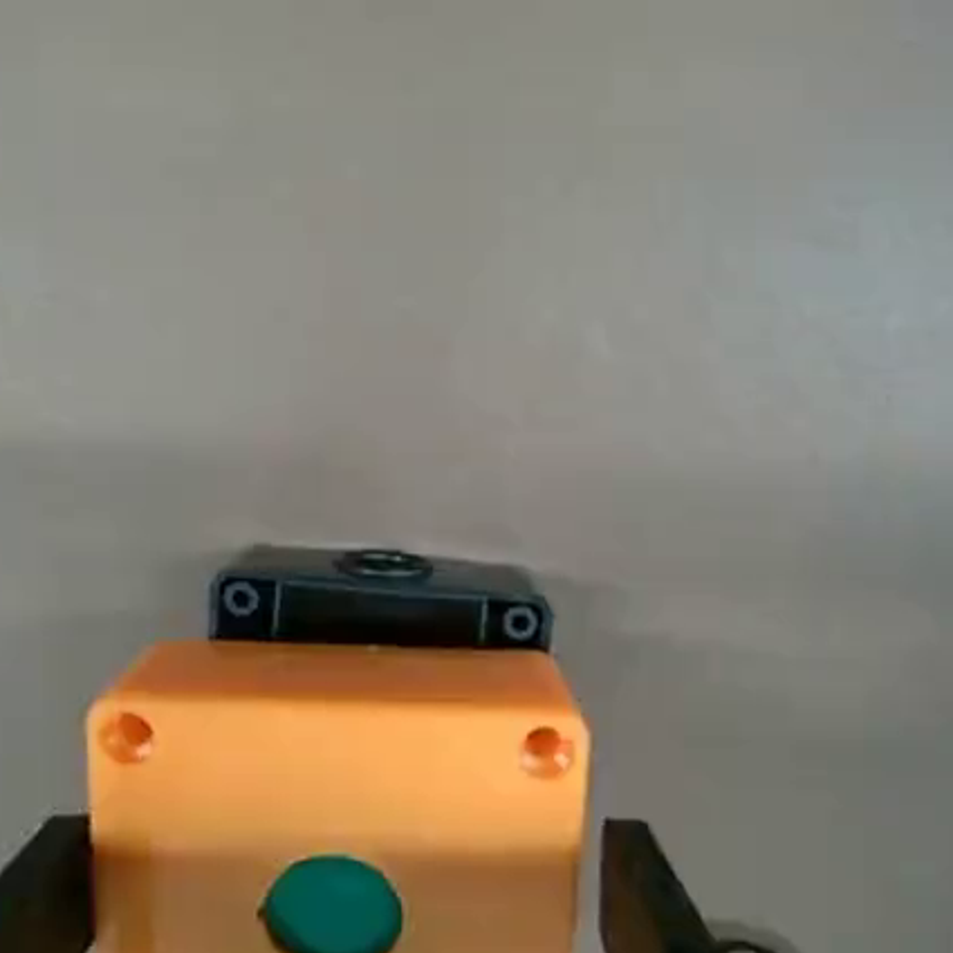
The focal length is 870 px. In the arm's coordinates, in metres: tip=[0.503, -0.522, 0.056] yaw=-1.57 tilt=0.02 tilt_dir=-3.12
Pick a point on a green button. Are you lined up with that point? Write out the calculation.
Green button: at (330, 909)
Going straight down, the gripper lands at: (354, 832)
Gap right in the image ~ -0.002 m
Gap up in the image ~ 0.001 m
Image right, in the arm's axes = (cos(yaw), sin(yaw)) = (cos(-1.57), sin(-1.57)) = (0.001, -1.000)
Image up, in the arm's axes = (-sin(yaw), cos(yaw)) = (1.000, 0.001)
Move = gap right * image right + gap up * image up = -0.002 * (0.001, -1.000) + 0.001 * (1.000, 0.001) = (0.001, 0.002) m
Goal = tip + move = (0.503, -0.522) + (0.001, 0.002) = (0.504, -0.520) m
Distance to move = sqrt(0.001**2 + 0.002**2) = 0.002 m
Lined up (within 0.02 m)? 0.002 < 0.02, so yes
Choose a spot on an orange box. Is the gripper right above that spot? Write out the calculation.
Orange box: at (245, 761)
Going straight down, the gripper lands at: (354, 832)
Gap right in the image ~ -0.014 m
Gap up in the image ~ 0.023 m
Image right, in the arm's axes = (cos(yaw), sin(yaw)) = (cos(-1.57), sin(-1.57)) = (0.001, -1.000)
Image up, in the arm's axes = (-sin(yaw), cos(yaw)) = (1.000, 0.001)
Move = gap right * image right + gap up * image up = -0.014 * (0.001, -1.000) + 0.023 * (1.000, 0.001) = (0.023, 0.014) m
Goal = tip + move = (0.503, -0.522) + (0.023, 0.014) = (0.526, -0.508) m
Distance to move = sqrt(0.023**2 + 0.014**2) = 0.027 m
Lined up (within 0.02 m)? 0.027 >= 0.02, so no
